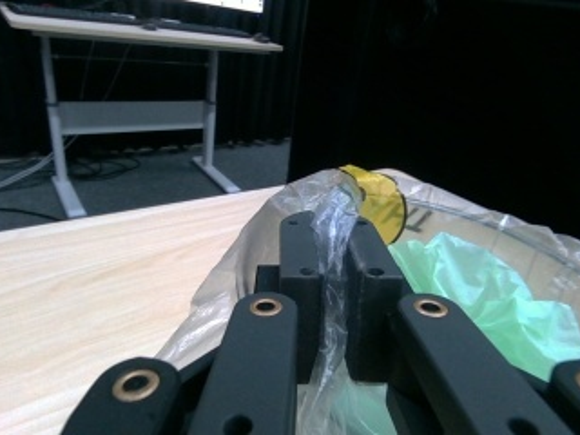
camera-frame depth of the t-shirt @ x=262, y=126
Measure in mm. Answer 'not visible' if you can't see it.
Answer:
not visible
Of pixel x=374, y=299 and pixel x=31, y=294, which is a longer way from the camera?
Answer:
pixel x=31, y=294
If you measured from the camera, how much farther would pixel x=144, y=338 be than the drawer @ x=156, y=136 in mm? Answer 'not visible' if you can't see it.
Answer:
not visible
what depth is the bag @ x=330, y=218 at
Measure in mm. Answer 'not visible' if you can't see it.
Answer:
124
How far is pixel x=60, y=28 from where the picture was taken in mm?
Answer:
1340
